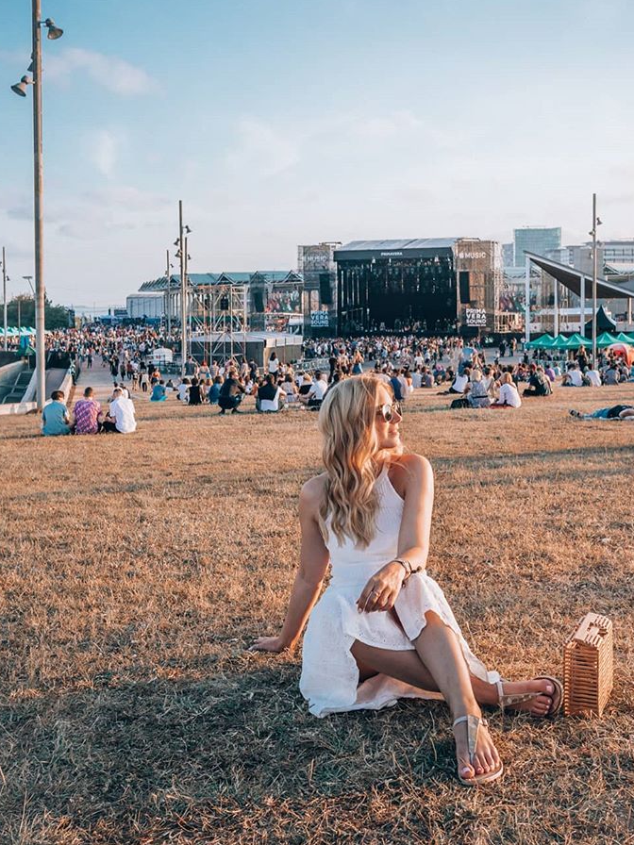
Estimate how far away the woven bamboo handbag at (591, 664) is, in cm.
320.9
